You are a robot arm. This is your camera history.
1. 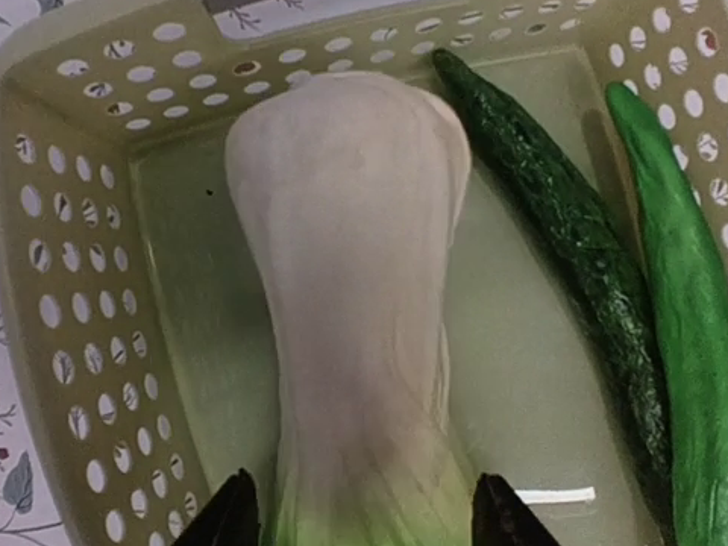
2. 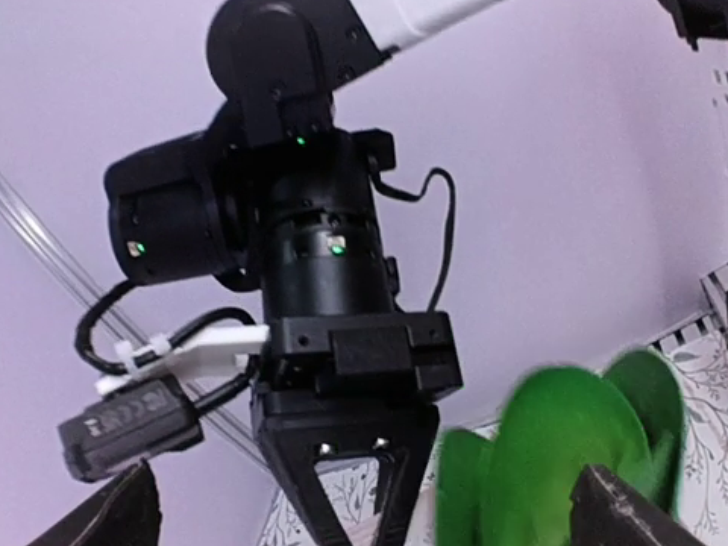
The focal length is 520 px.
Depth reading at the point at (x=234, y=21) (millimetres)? Approx. 183 mm
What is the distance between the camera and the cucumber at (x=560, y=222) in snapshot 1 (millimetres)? Approx. 164 mm
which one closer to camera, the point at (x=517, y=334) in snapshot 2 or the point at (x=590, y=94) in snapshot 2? The point at (x=590, y=94) in snapshot 2
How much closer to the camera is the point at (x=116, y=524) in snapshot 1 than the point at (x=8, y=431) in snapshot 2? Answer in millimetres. 426 mm
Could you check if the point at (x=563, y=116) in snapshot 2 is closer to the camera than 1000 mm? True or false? True
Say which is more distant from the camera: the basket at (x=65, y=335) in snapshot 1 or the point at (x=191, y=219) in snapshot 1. The point at (x=191, y=219) in snapshot 1
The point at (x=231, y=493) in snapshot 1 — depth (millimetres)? Approx. 85 mm
